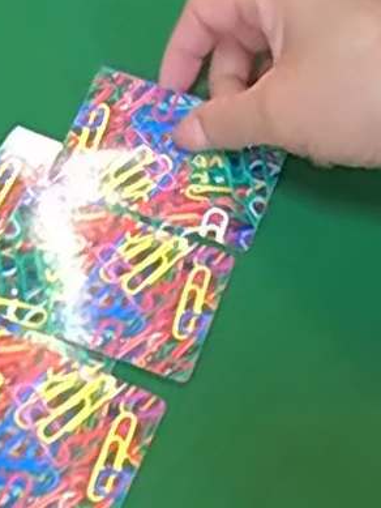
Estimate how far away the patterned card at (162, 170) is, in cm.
36.5
